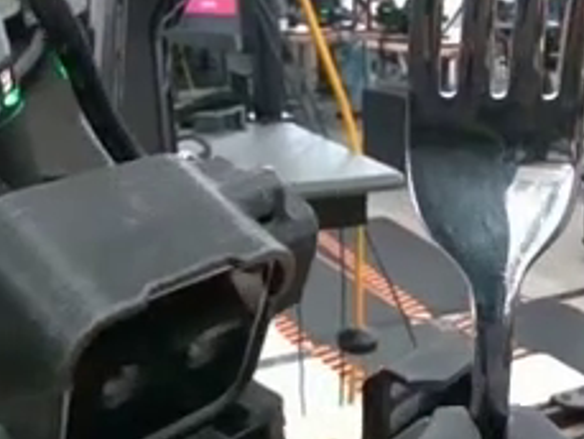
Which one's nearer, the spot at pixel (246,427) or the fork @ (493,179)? fork @ (493,179)
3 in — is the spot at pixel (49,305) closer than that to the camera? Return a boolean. False
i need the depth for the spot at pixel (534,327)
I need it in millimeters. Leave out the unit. 2862
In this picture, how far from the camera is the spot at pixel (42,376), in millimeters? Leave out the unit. 157
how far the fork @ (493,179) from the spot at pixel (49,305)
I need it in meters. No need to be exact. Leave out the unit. 0.09
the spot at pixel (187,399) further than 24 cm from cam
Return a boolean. False
